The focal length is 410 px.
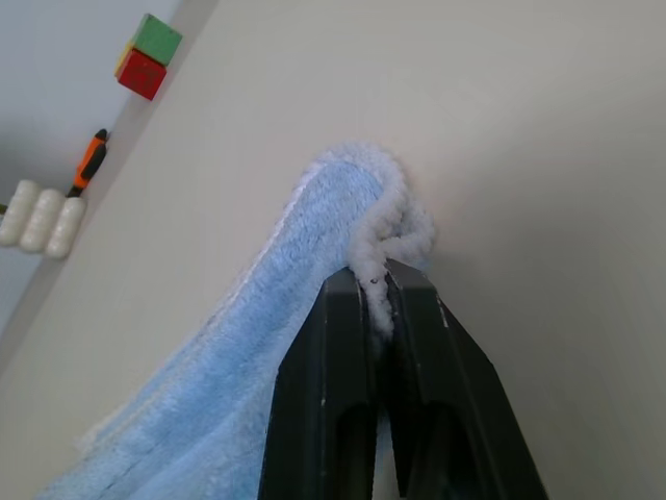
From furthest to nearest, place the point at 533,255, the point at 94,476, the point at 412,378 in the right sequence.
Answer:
the point at 94,476, the point at 533,255, the point at 412,378

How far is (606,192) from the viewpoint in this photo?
0.273 feet

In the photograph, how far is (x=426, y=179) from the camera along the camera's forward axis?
11.0 centimetres

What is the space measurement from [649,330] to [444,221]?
47 mm

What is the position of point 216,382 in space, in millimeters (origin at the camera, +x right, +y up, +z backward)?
(-36, -43, -132)

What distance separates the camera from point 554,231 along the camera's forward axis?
0.285ft

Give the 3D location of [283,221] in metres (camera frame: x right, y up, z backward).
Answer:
(-0.014, 0.009, -0.127)

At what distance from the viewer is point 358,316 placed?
0.068m

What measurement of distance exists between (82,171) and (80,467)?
50.7 cm

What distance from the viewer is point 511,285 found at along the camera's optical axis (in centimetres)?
8.8

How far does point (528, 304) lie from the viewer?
0.277 ft

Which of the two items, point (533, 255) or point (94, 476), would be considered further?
point (94, 476)

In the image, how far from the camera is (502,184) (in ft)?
0.321

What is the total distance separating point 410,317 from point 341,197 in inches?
2.36

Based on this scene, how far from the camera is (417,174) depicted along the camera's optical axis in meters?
0.112

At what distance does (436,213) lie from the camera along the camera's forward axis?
106 millimetres

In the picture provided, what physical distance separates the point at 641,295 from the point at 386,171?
0.065 m

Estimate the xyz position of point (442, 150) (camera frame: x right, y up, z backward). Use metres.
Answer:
(0.031, 0.027, -0.111)

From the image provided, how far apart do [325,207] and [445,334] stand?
0.065 m

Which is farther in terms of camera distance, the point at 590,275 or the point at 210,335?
the point at 210,335

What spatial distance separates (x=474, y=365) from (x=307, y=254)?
6.5 cm

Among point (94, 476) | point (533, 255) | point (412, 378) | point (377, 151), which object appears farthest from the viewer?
point (94, 476)

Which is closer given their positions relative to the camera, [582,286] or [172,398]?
[582,286]
